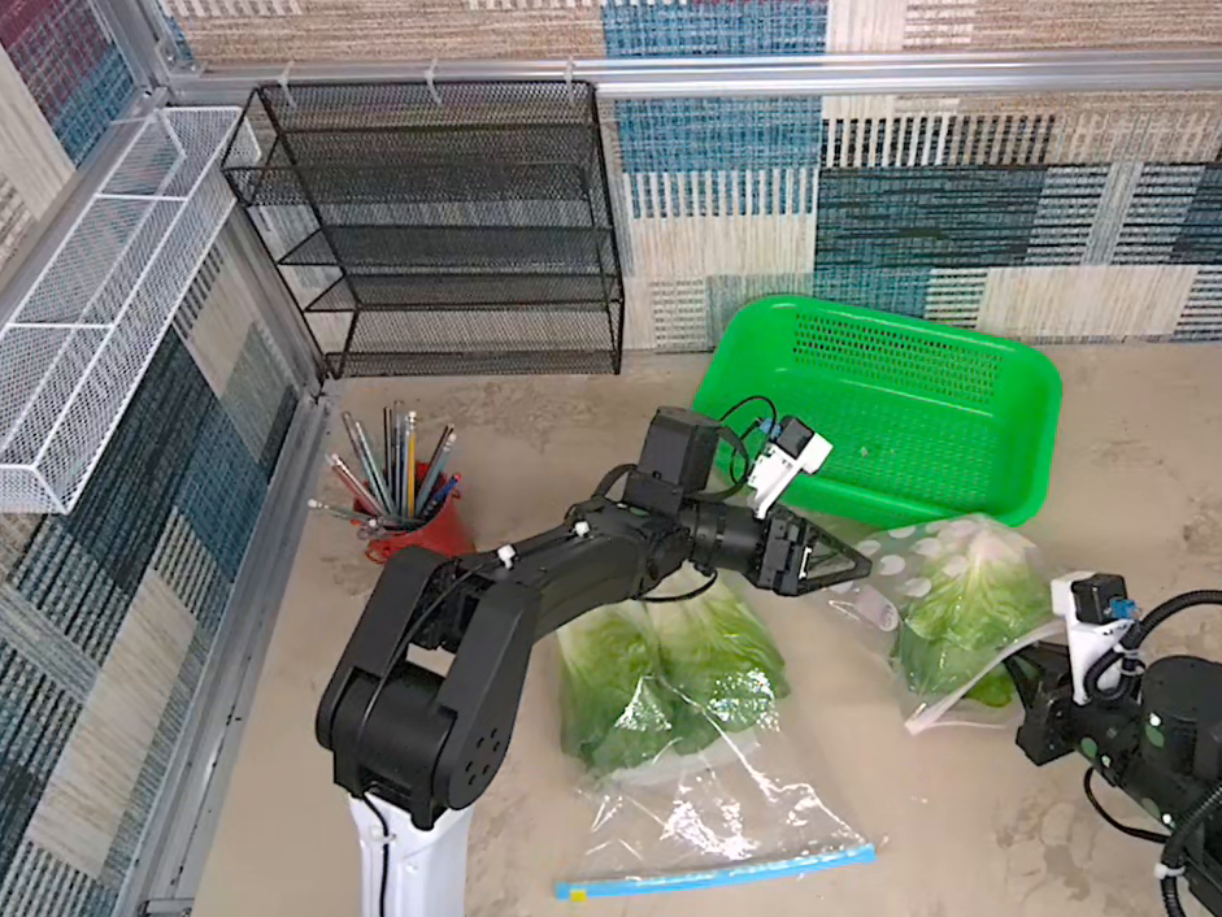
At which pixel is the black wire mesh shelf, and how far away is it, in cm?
(417, 229), 111.4 cm
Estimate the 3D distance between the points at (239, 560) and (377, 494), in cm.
25.8
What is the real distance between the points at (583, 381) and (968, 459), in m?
0.472
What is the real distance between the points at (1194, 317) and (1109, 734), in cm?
72.0
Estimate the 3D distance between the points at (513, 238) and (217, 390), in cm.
35.8
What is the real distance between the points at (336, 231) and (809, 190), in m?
0.530
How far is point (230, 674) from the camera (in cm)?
100.0
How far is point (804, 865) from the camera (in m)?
0.807
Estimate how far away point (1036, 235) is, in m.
1.146
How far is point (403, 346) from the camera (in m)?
1.239
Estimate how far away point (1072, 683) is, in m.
0.723
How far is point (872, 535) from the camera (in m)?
0.901
